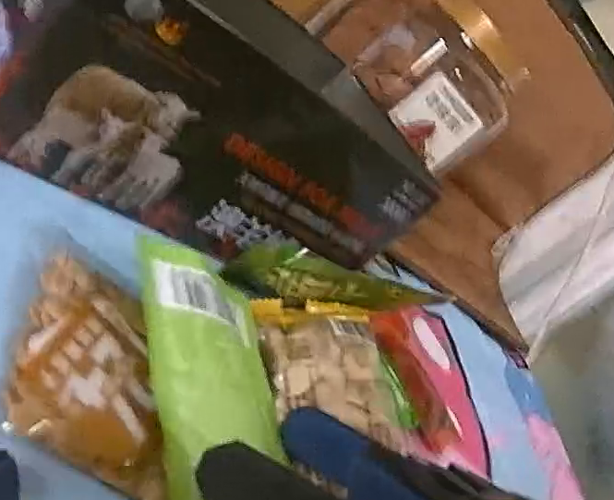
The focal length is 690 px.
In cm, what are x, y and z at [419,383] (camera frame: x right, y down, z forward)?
(6.0, 6.8, 35.2)

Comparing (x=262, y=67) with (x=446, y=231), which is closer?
(x=262, y=67)

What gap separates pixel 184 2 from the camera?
0.199 metres

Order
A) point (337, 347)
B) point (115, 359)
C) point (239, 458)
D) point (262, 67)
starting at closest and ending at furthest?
point (239, 458) < point (115, 359) < point (262, 67) < point (337, 347)

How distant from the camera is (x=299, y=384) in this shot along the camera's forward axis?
9.33 inches

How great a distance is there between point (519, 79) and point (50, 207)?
355 millimetres

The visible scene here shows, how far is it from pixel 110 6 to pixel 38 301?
90 millimetres

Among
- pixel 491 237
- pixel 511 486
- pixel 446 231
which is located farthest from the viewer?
pixel 491 237

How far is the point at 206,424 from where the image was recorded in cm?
18.6

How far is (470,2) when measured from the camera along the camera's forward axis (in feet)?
1.445

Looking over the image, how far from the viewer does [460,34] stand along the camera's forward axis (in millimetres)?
438

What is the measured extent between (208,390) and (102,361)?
0.107 ft

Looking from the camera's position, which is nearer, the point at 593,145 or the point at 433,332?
the point at 433,332

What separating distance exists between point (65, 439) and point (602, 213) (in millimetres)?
688

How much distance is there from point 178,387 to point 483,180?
53.9 centimetres

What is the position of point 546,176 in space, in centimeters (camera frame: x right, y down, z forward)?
(25.4, -7.9, 69.6)

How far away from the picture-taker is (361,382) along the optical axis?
0.812 ft

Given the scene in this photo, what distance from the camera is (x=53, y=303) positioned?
0.183m

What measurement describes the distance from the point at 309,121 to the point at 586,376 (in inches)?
22.01

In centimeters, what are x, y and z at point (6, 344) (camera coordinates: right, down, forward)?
(-7.8, 2.4, 16.7)

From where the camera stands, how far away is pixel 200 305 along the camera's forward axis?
0.694ft

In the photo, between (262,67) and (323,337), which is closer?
(262,67)

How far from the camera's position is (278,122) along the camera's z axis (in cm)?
24.5
